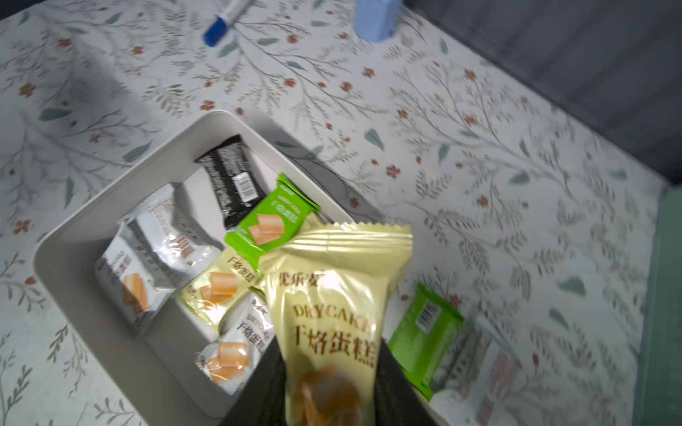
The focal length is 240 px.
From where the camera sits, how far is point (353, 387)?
6.8 centimetres

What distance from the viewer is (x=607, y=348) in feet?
0.779

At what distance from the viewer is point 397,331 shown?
0.728 ft

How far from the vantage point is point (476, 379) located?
0.656 feet

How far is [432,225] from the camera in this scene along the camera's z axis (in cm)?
26.7

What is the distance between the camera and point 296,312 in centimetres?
7.0

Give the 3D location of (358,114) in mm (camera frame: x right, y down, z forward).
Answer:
(37, -114, 310)

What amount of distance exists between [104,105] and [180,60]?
0.103 metres

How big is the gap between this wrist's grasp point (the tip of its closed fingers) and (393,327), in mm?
156

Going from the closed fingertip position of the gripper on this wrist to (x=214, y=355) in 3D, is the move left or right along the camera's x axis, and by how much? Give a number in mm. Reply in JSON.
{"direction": "left", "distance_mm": 95}

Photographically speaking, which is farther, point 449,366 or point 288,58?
point 288,58

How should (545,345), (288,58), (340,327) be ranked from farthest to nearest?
(288,58) → (545,345) → (340,327)

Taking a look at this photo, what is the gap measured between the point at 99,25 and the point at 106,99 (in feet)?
0.416

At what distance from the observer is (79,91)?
288 millimetres

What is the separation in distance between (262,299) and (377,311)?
166 millimetres

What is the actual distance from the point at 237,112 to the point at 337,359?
0.977 feet

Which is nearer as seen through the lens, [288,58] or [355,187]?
[355,187]

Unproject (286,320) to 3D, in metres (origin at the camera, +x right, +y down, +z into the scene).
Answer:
(-0.013, 0.031, 0.070)

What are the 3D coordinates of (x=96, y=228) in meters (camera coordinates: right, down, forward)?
(-0.203, 0.016, 0.207)

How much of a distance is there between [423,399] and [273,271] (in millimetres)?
208

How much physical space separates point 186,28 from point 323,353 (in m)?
0.434

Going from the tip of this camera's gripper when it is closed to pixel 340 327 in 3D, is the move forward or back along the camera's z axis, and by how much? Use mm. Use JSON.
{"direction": "back", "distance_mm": 27}

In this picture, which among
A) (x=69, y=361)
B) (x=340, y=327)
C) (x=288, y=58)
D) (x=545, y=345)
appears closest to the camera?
(x=340, y=327)

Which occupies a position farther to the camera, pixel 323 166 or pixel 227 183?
pixel 323 166

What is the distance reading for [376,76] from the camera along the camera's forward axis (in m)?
0.335

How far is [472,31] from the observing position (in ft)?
1.242

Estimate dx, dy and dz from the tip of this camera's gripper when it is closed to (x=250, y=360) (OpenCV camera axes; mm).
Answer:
(-66, 66, 101)
